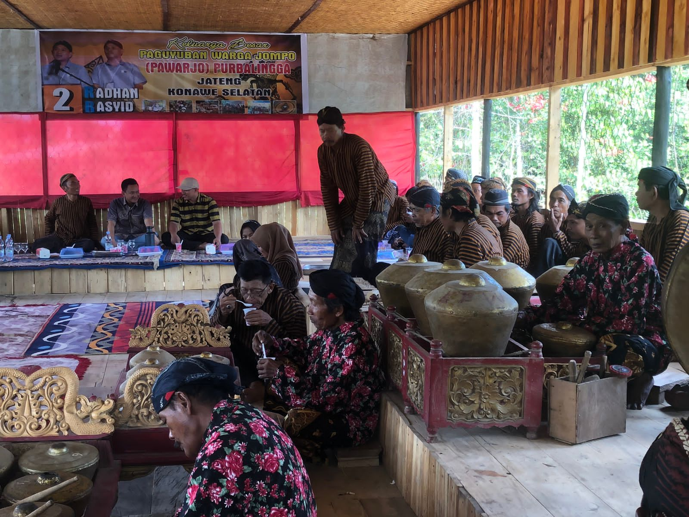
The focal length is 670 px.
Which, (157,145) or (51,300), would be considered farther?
(157,145)

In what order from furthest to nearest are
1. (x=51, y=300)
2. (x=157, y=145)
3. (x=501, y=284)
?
(x=157, y=145) → (x=51, y=300) → (x=501, y=284)

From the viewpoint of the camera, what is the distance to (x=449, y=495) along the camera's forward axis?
214 cm

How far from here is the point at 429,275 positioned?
110 inches

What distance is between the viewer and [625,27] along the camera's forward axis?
17.1ft

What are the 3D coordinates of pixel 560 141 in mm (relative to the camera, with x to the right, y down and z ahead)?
(2082, -1134, 6492)

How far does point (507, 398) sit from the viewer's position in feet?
7.79

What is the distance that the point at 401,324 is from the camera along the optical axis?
304 cm

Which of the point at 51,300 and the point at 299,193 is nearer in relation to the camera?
the point at 51,300

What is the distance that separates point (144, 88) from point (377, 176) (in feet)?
19.0

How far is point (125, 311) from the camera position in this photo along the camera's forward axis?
6055 mm

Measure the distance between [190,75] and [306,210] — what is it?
252cm

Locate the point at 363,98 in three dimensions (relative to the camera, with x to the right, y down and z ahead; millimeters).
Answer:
(278, -2375, 9977)

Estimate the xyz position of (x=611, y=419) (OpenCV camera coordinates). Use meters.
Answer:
(0.97, 0.58, 2.44)

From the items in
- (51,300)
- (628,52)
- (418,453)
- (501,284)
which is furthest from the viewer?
(51,300)

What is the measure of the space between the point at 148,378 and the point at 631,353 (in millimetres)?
1859

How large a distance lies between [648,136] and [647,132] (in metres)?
0.05

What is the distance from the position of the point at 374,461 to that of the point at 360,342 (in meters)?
0.55

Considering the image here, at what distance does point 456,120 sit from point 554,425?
7.07 metres

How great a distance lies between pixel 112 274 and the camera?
6.83 m

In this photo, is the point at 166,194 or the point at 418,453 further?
the point at 166,194

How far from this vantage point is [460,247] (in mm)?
3510

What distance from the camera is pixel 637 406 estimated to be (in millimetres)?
2764
